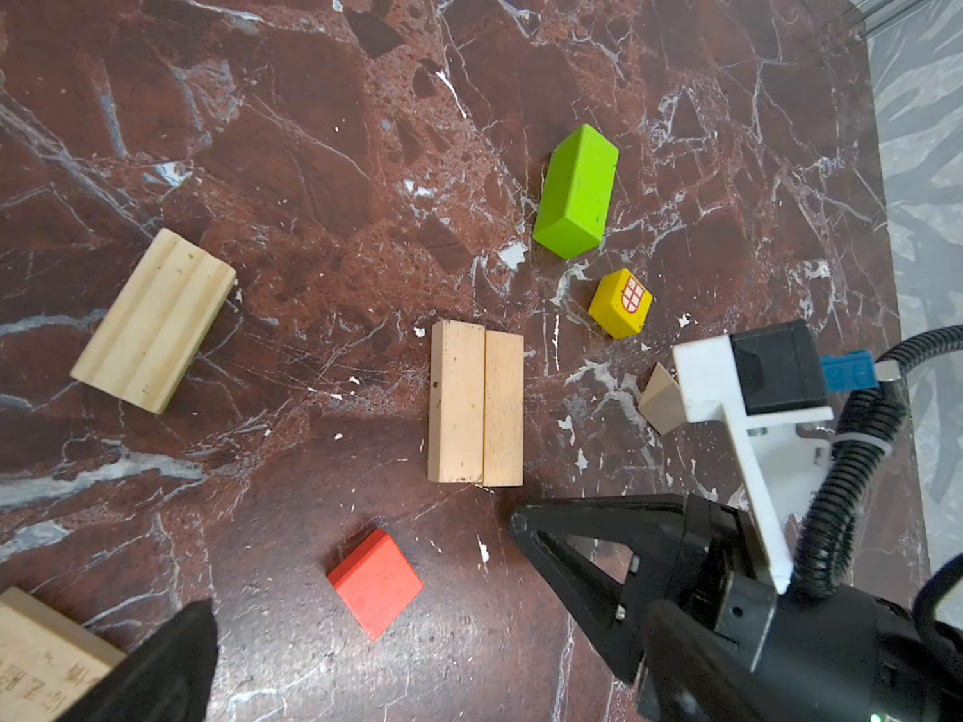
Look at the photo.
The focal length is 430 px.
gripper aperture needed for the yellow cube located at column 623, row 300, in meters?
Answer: 0.038 meters
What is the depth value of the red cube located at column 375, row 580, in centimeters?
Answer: 18.8 centimeters
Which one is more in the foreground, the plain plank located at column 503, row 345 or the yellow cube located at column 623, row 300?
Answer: The plain plank
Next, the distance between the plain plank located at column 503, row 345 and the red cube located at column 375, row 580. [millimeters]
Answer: 124 millimeters
